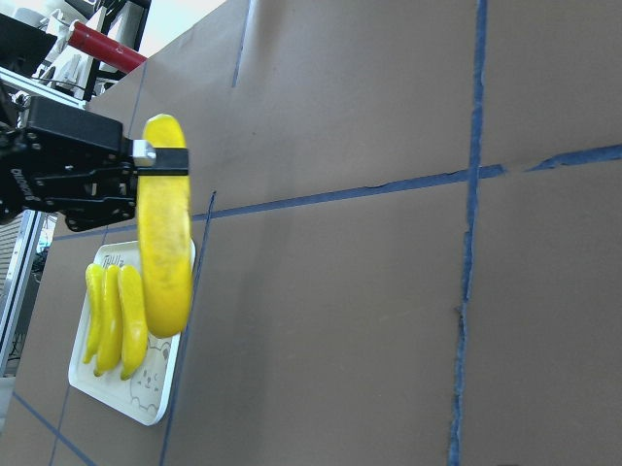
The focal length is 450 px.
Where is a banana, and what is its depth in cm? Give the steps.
Position in the image: (130, 283)
Endpoints: (131, 266), (134, 371)
Size in the image = √((134 − 131)² + (371 − 266)²) = 105 px
Real size ≈ 17.3 cm
Depth = focal length × real size / size in the image = 450 × 17.3 / 105 = 74.1 cm
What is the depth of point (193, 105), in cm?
77.7
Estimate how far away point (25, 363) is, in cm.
110.7
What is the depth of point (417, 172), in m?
0.404
